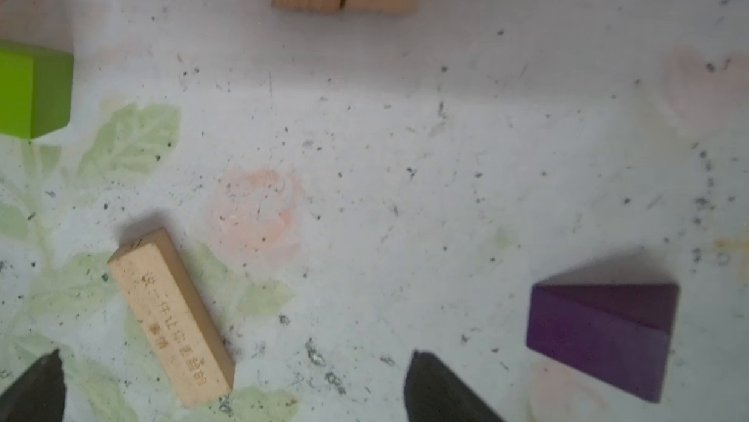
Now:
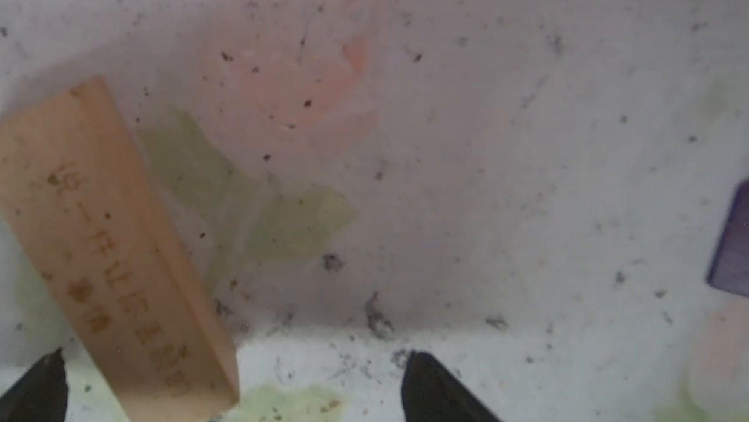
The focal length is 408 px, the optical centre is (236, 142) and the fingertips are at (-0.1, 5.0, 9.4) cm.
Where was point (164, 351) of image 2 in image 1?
[193, 361]
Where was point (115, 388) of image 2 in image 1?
[171, 379]
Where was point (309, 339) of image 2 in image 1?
[275, 362]
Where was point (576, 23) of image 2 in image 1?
[404, 200]
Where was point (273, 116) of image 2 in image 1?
[246, 245]
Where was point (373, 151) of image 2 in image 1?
[300, 263]
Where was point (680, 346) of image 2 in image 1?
[519, 385]
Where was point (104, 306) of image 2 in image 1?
[165, 336]
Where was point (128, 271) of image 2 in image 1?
[175, 321]
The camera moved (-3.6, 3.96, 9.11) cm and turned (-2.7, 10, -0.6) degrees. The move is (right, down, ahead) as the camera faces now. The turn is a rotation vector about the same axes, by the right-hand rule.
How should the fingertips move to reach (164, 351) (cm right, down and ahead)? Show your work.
Same point in image 1: (193, 361)
Lens distortion: small
With the camera's turn undone = (193, 361) rotated by (2.7, -10, 0.6) degrees = (119, 343)
Disparity in x = 119 - 164 = -45 px
Pixels from centre = 119 - 236 = -117 px
Depth = (focal length * move right - pixels from centre * move ahead) / disparity = (408 * (-3.6) - (-117) * 9.11) / (-45) = (-1468.8 - (-1065.87)) / (-45) = -402.93 / (-45) = 9.0 cm
Right of the camera ≈ -1.6 cm
Down from the camera ≈ 4.3 cm
Offset = (right, down, depth) - fingertips = (-1.6, 4.3, 9.0) - (-0.1, 5.0, 9.4) = (-1.5, -0.7, -0.4) cm
Between the fingers? yes
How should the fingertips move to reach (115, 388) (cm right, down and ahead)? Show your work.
Same point in image 1: (171, 379)
Lens distortion: small, but non-square pixels can throw off triangulation
Depth by eye ≈ 9.0 cm
Right of the camera ≈ -2.7 cm
Down from the camera ≈ 5.0 cm
Offset = (right, down, depth) - fingertips = (-2.7, 5.0, 9.0) - (-0.1, 5.0, 9.4) = (-2.6, 0.0, -0.4) cm
Between the fingers? maybe
